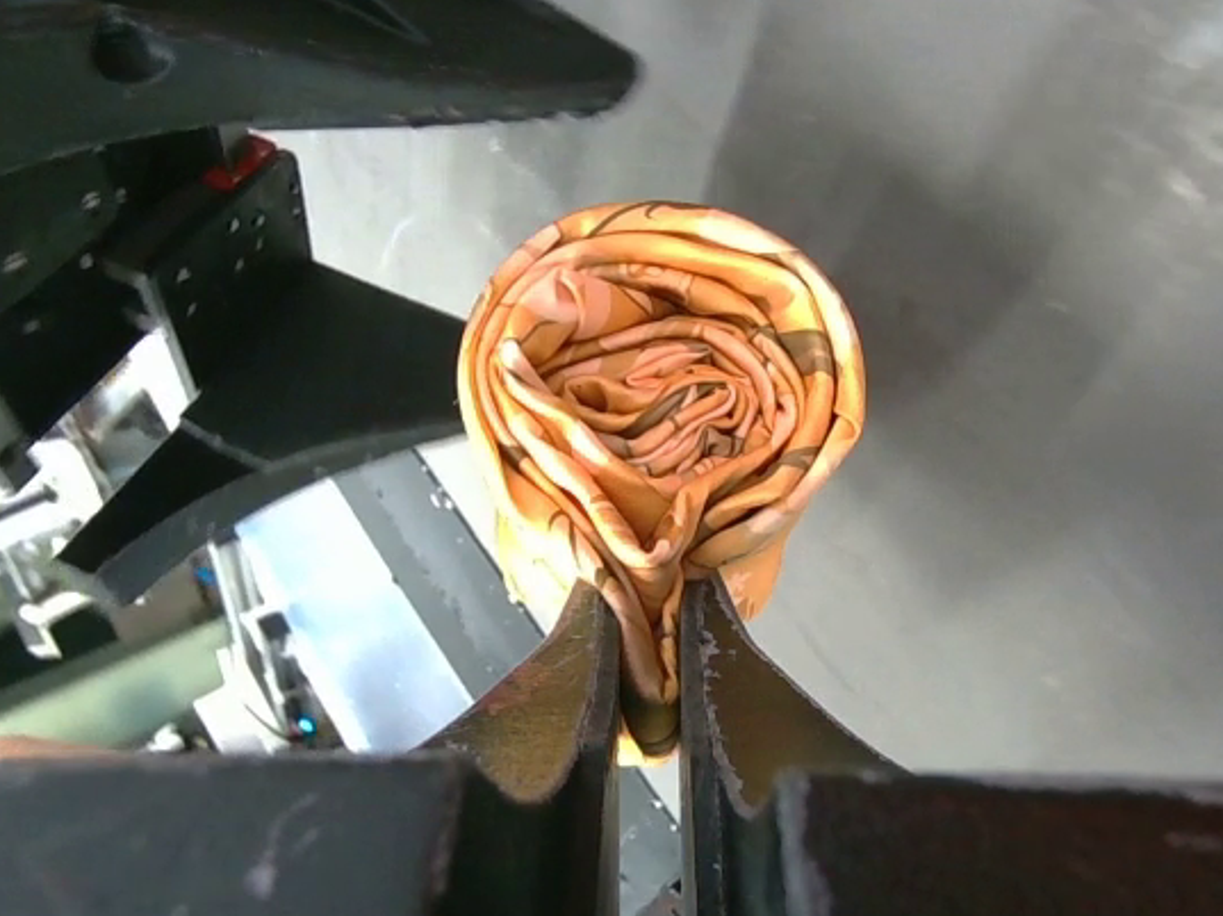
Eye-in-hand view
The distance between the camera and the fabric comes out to 13.4 cm.
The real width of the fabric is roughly 5.8 cm.
